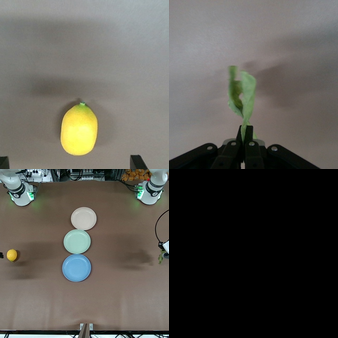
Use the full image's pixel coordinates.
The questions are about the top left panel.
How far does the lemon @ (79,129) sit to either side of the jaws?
right: 0.2 inches
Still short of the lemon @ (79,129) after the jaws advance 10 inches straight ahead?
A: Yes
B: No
B
